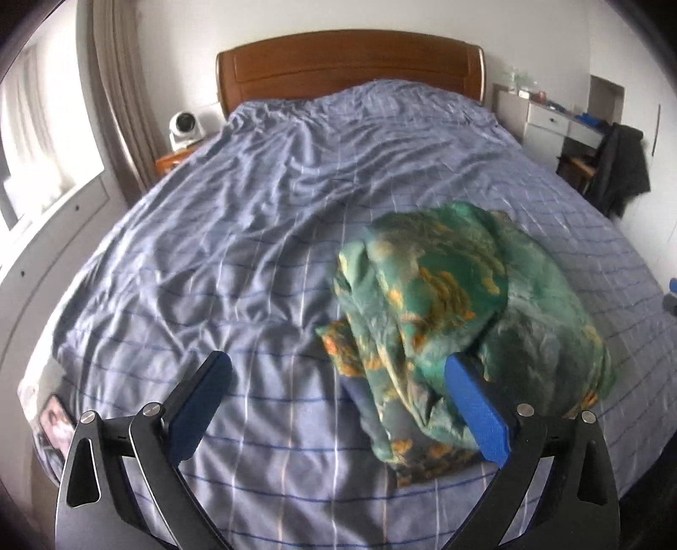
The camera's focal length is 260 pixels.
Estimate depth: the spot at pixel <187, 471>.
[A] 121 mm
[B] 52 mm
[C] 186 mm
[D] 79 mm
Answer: [C] 186 mm
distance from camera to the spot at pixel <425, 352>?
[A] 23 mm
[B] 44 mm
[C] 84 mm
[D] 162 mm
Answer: [D] 162 mm
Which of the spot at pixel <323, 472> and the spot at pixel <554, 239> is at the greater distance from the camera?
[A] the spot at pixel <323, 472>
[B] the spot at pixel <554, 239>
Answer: [B] the spot at pixel <554, 239>
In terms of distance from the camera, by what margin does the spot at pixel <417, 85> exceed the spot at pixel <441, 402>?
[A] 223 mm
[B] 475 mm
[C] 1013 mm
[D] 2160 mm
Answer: [C] 1013 mm
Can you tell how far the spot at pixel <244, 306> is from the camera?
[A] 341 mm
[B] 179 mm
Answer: [A] 341 mm
